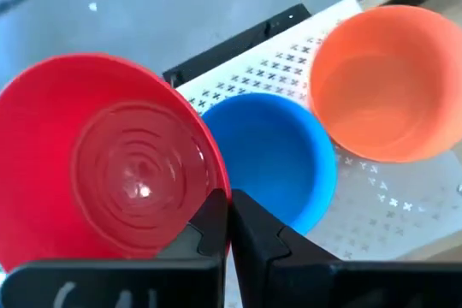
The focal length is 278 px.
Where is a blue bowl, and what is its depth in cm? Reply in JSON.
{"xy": [274, 162], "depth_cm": 25.9}
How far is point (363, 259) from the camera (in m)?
0.250
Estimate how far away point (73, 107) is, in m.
0.137
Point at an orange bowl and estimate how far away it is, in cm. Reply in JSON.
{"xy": [388, 81], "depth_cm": 24.7}
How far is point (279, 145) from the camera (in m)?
0.257
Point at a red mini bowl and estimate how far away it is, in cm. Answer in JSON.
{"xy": [102, 171], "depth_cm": 15.0}
